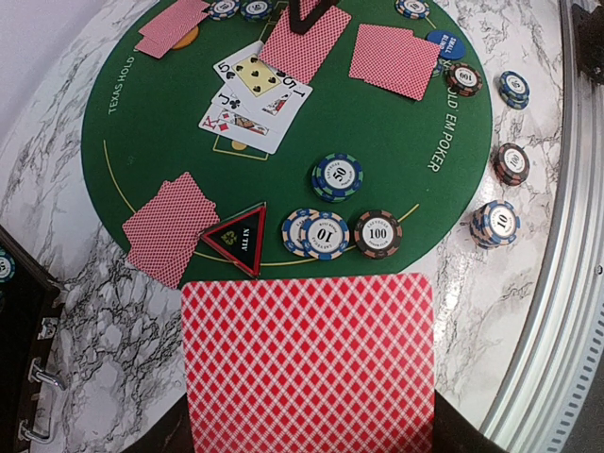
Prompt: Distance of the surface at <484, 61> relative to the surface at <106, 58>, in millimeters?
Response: 489 mm

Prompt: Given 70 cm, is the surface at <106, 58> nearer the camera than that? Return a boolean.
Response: true

